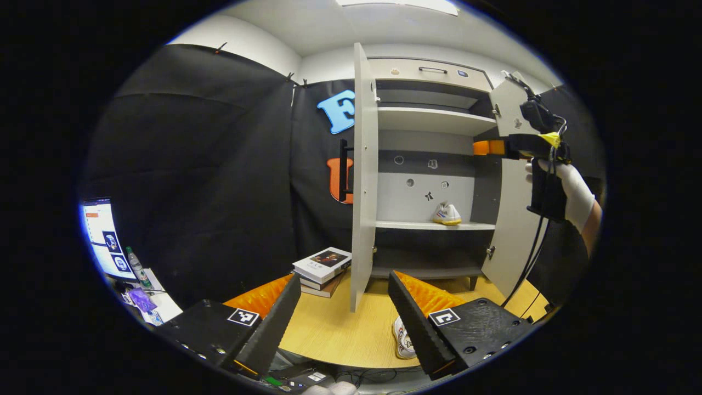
From the viewpoint of this shot, is pixel 231,275 under 100 centimetres away?
(A) No
(B) Yes
Answer:
B
If I drew a straight line from pixel 231,275 to pixel 485,260, how long would it be?
(A) 71.8 centimetres
(B) 172.4 centimetres
(C) 111.2 centimetres
Answer:
C
From this vantage point, how far off is pixel 378,224?
(A) 98.5 centimetres
(B) 180.3 centimetres
(C) 53.8 centimetres
Answer:
C
Between pixel 466,132 and pixel 485,260, which is nearer the lens?
(A) pixel 485,260
(B) pixel 466,132
Answer:
A
depth of pixel 419,119
(A) 53.6 centimetres
(B) 29.4 centimetres
(C) 98.0 centimetres
Answer:
A
